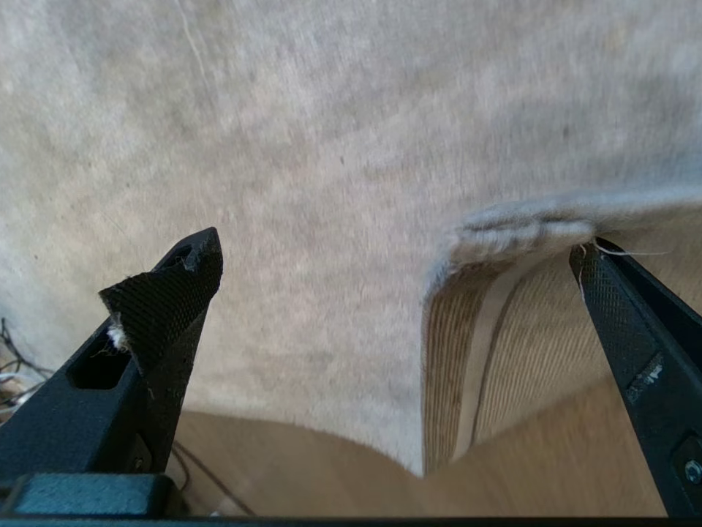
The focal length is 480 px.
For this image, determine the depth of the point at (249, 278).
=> It's roughly 51.9 centimetres from the lens.
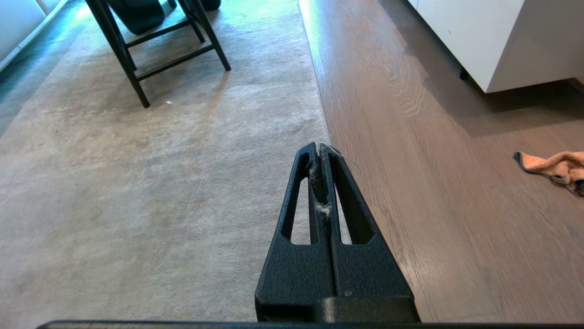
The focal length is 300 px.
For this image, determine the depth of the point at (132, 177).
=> It's roughly 104.3 centimetres from the lens.
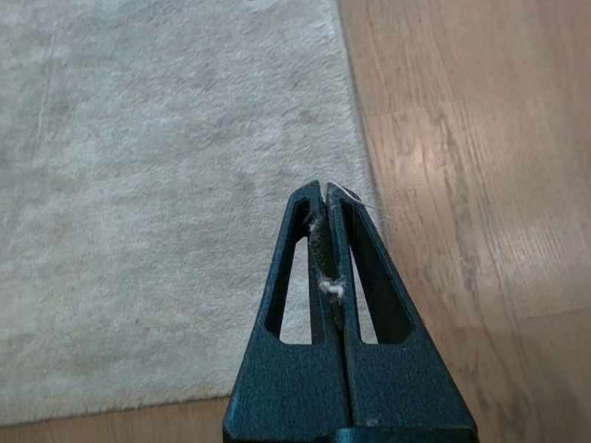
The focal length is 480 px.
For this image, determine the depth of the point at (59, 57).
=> It's roughly 73.0 centimetres from the lens.
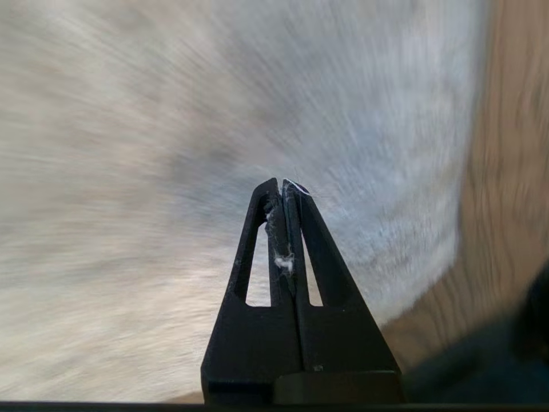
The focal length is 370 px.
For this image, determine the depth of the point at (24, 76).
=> It's roughly 12.1 centimetres from the lens.
